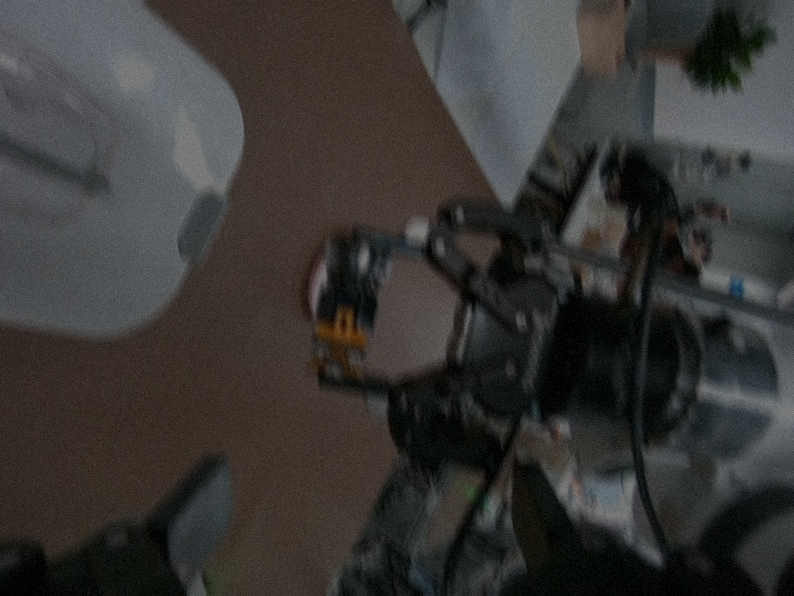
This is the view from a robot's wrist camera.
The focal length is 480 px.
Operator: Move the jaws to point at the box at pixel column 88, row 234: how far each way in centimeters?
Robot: left by 21.6 cm / up by 9.5 cm
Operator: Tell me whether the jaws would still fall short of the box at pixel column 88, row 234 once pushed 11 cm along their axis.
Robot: yes
